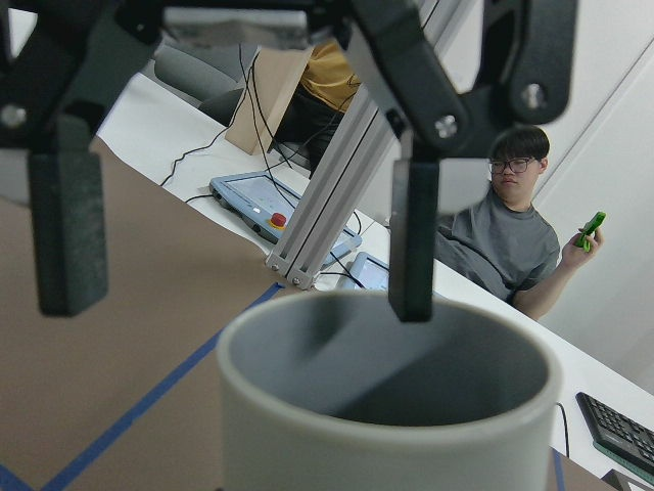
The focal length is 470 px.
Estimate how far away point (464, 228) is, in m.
1.585
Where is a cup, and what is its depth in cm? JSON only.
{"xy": [345, 398], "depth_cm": 16.6}
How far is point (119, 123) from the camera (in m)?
1.045
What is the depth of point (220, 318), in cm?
49.7
